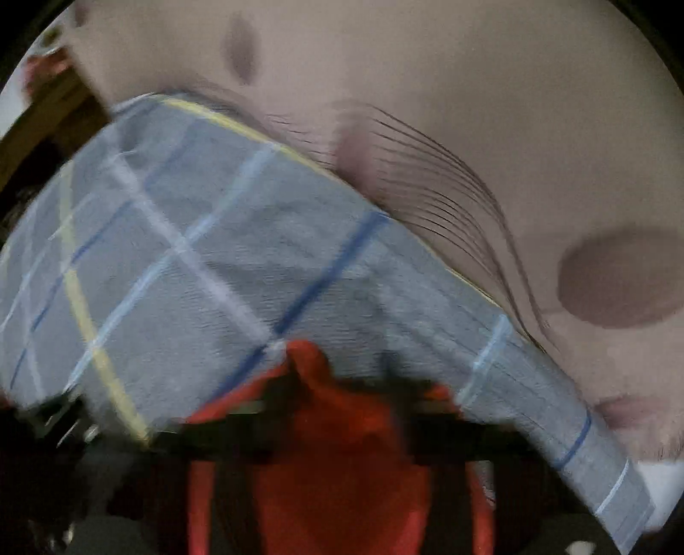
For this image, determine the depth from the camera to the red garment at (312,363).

11.9 centimetres

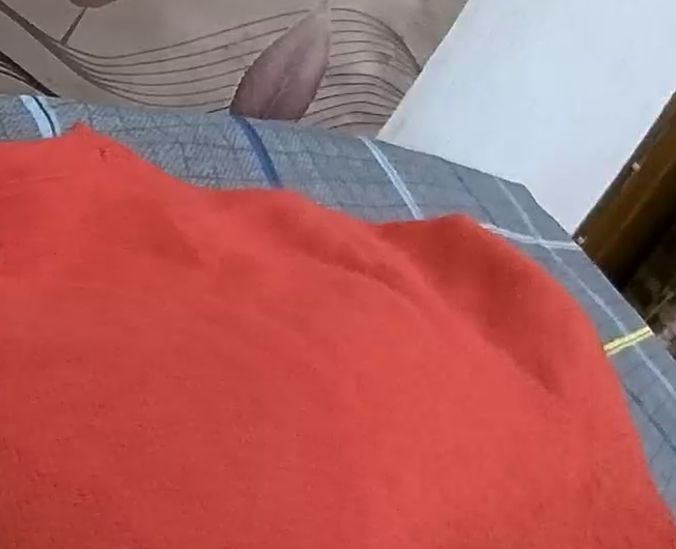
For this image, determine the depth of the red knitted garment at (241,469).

10.3 centimetres

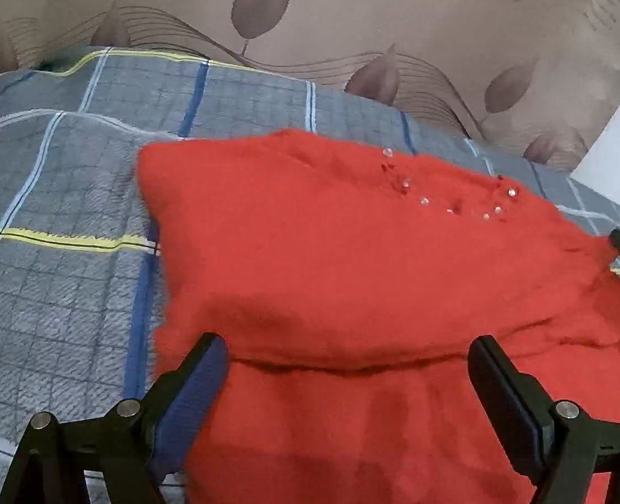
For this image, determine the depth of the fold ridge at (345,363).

13.3 centimetres

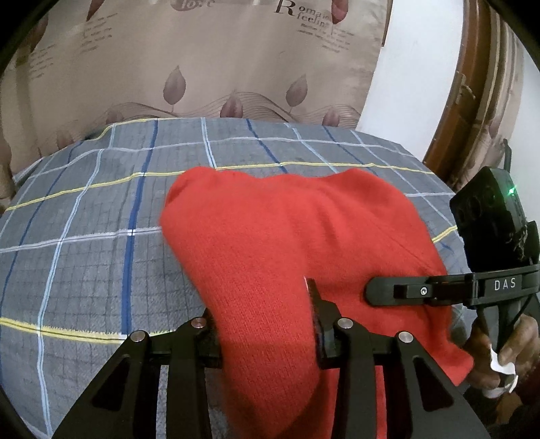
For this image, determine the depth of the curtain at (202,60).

32.0 centimetres

